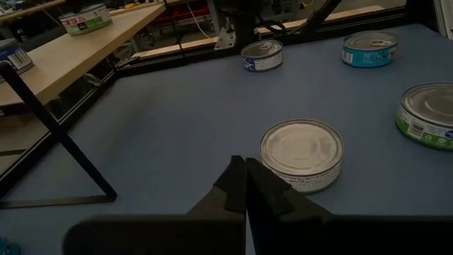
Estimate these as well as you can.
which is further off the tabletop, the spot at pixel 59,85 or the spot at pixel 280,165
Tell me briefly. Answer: It's the spot at pixel 59,85.
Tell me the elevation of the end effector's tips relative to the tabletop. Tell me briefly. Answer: The drop is 12.7cm.
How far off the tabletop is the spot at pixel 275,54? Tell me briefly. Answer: It's 2.6cm up.
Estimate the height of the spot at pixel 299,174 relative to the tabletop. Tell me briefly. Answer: Its height is 3.1cm.
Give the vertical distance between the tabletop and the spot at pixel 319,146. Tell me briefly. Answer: It's 3.3cm up.
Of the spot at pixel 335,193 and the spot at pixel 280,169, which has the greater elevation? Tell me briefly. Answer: It's the spot at pixel 280,169.
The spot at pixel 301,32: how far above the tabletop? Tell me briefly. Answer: It's 1.9cm up.
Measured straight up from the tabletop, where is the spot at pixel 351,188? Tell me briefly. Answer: Its height is 0.0cm.
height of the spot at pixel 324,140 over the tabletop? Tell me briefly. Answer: It's 3.4cm up.
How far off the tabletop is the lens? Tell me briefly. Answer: It's 21.1cm up.
